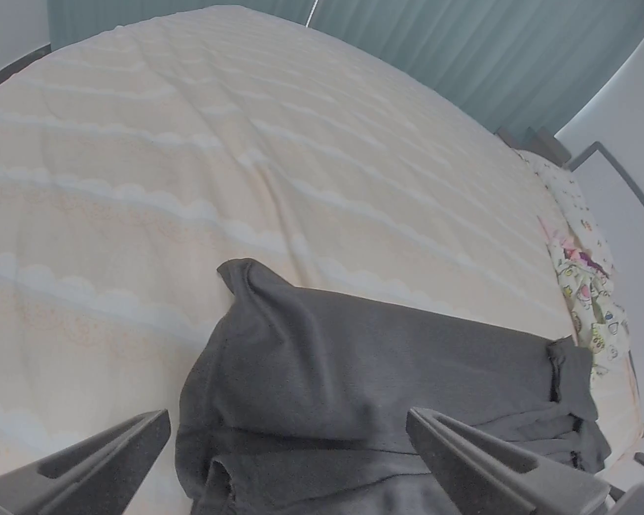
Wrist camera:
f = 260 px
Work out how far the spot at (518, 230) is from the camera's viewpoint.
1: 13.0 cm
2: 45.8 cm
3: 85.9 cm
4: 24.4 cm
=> 2
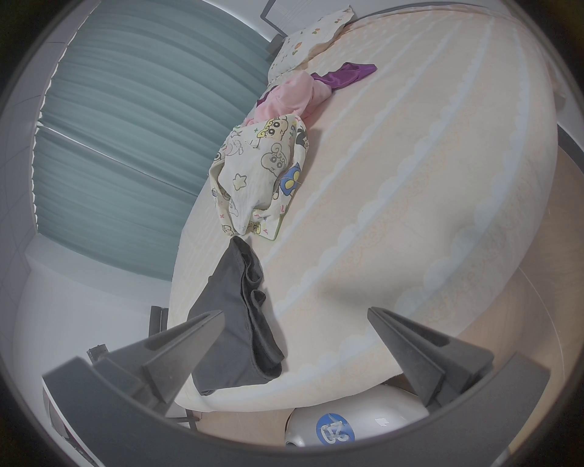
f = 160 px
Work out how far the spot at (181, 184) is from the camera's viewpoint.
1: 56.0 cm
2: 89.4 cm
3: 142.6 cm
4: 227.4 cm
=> 3
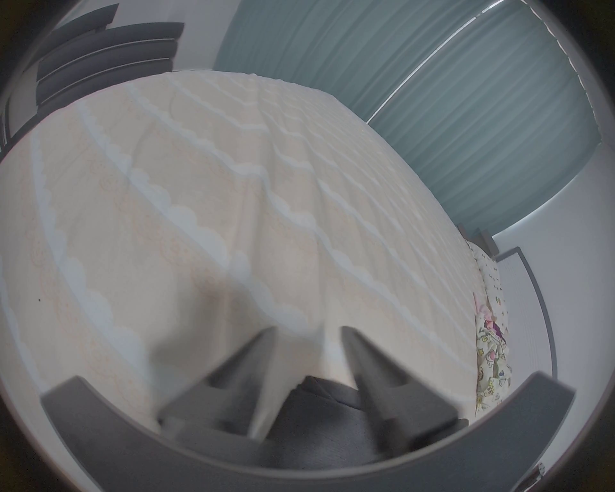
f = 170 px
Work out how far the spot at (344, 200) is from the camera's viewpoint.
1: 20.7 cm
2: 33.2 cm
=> 1
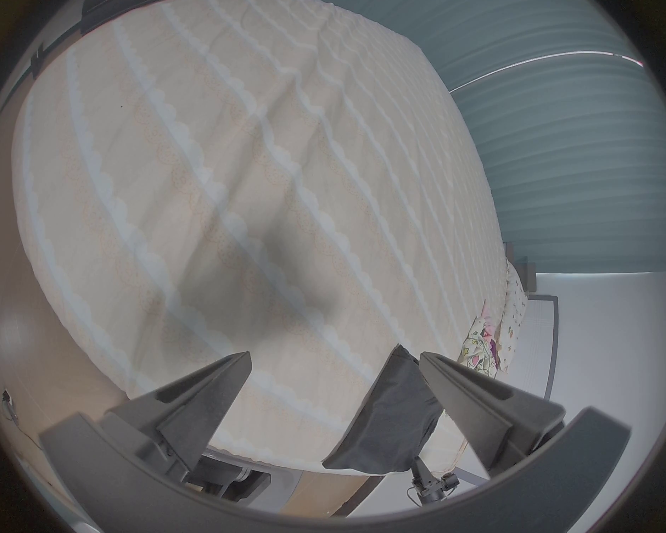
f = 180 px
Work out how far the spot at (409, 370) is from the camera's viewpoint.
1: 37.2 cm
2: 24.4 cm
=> 2
